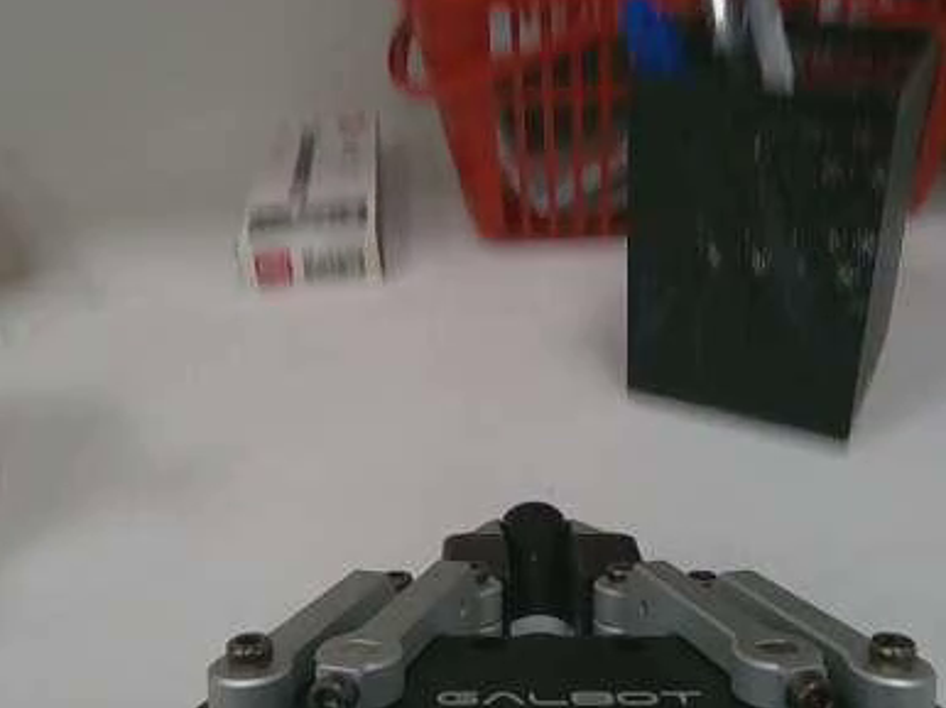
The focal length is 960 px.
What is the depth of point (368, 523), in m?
0.276
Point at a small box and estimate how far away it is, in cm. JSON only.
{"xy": [312, 197], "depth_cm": 41.9}
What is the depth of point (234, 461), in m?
0.303
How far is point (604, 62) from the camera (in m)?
0.352
